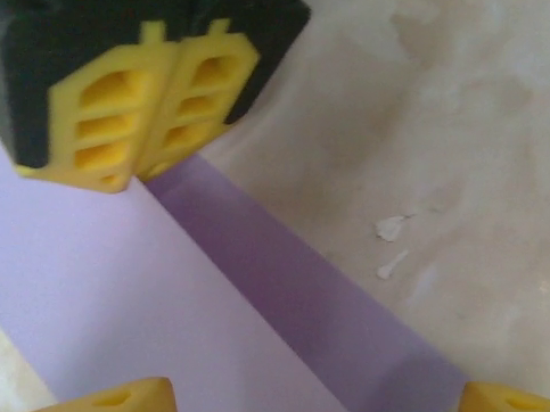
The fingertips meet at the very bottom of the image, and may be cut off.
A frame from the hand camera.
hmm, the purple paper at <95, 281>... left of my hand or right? left
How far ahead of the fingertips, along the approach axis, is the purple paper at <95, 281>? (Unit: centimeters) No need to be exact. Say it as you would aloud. three centimetres
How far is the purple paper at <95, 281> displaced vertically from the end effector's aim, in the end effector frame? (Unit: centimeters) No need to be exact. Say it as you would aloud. up one centimetre
